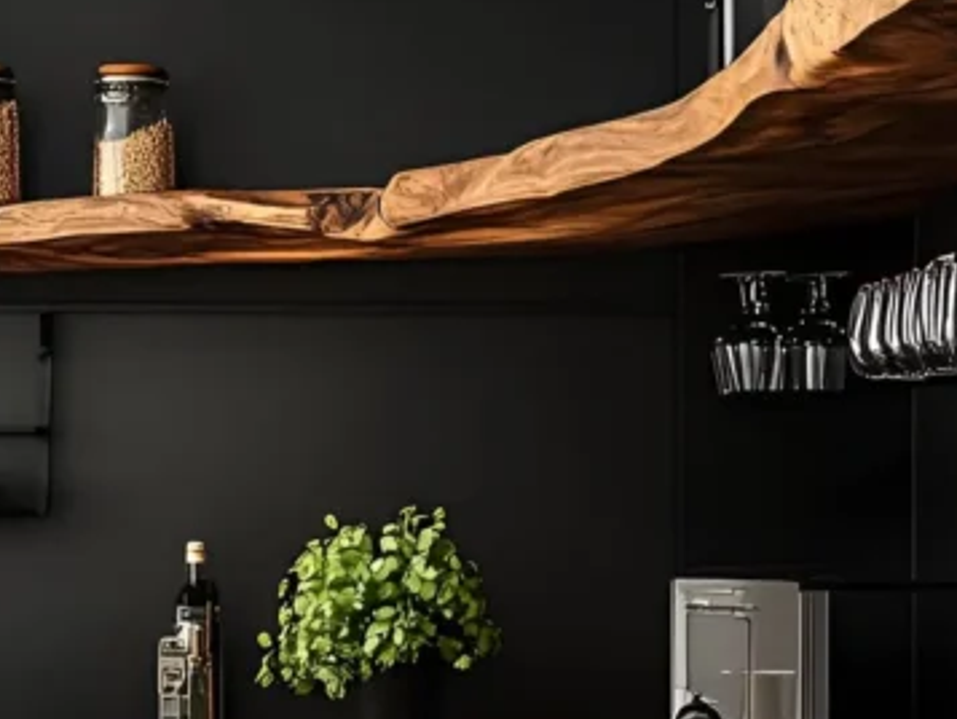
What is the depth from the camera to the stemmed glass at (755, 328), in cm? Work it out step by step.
Opposite edges: (748, 272), (748, 396)
Actual size across the line of sight ≈ 16.4 cm
Size in the image = 396 - 272 = 124 px
Focal length ≈ 2560 px
Distance from the camera = focal length * actual size / size in the image = 2560 * 16.4 / 124 = 338.6 cm
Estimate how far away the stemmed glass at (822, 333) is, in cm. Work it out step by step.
Opposite edges: (820, 273), (817, 394)
Actual size across the line of sight ≈ 16.0 cm
Size in the image = sqrt((820 - 817)^2 + (394 - 273)^2) = 121 px
Distance from the camera = focal length * actual size / size in the image = 2560 * 16.0 / 121 = 338.5 cm
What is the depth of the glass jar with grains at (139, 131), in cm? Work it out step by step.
Opposite edges: (134, 64), (134, 195)
Actual size across the line of sight ≈ 18.2 cm
Size in the image = 195 - 64 = 131 px
Distance from the camera = focal length * actual size / size in the image = 2560 * 18.2 / 131 = 355.7 cm
